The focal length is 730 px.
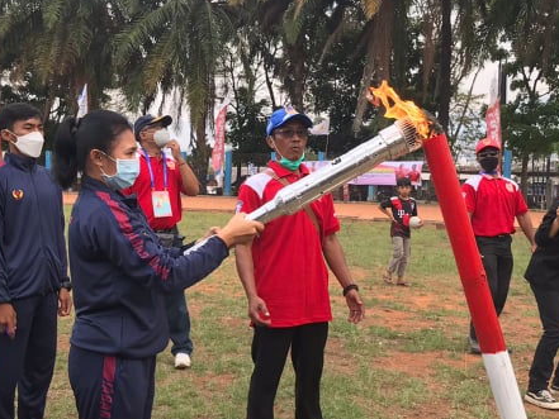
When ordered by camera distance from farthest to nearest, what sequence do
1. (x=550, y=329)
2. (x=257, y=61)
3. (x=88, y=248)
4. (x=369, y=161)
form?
(x=257, y=61) → (x=550, y=329) → (x=88, y=248) → (x=369, y=161)

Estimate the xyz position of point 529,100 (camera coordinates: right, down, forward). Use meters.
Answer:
(10.62, -4.64, 31.00)

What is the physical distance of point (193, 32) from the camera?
92.2 feet

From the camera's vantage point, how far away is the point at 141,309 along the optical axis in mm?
2671

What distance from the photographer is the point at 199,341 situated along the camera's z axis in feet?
22.9

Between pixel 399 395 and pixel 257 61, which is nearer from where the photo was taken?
pixel 399 395

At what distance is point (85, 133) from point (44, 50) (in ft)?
91.3

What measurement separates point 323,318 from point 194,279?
5.08 ft

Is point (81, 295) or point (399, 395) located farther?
point (399, 395)

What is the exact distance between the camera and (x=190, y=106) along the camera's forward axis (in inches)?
1082

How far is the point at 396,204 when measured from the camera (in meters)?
10.4

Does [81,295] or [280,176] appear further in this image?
[280,176]

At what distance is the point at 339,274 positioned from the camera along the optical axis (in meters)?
4.27

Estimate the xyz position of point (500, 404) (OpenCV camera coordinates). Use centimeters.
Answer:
(71, 63, 236)

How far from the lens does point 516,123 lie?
98.6ft

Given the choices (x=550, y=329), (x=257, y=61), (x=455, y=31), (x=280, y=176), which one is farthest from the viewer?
(x=257, y=61)

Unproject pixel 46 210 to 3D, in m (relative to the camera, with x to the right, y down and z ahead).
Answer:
(-1.30, 0.01, 4.04)

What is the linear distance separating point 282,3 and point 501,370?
28084mm

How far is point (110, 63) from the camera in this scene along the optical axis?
3061cm

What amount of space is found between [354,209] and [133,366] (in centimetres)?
2250

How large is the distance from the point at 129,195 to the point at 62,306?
1.76 metres

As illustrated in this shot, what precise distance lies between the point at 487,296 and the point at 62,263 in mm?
2653

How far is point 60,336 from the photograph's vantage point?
7107 millimetres
